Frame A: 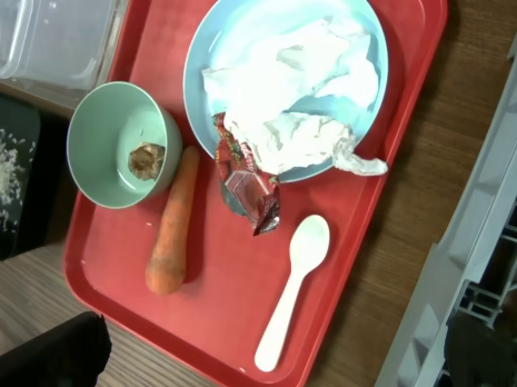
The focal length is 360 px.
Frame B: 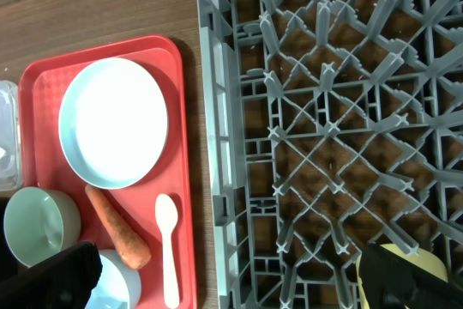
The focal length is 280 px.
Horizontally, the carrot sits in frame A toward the left.
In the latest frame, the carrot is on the left.
